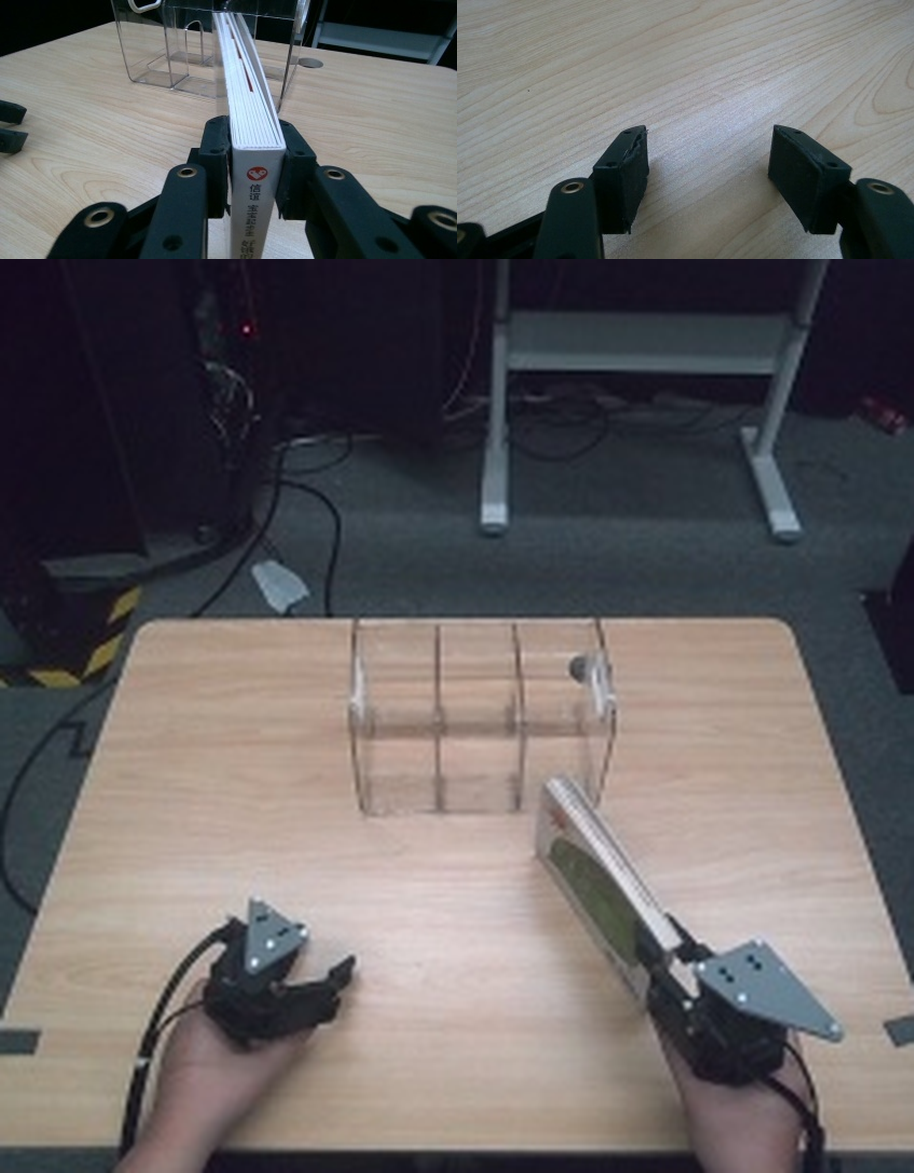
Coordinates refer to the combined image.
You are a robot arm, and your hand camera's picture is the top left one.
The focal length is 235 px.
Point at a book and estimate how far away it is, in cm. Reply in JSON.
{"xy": [248, 101], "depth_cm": 9.8}
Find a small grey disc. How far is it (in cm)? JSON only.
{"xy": [309, 62], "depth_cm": 43.9}
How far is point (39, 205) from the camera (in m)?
0.20
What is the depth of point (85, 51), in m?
0.47
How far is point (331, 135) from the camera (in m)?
0.27
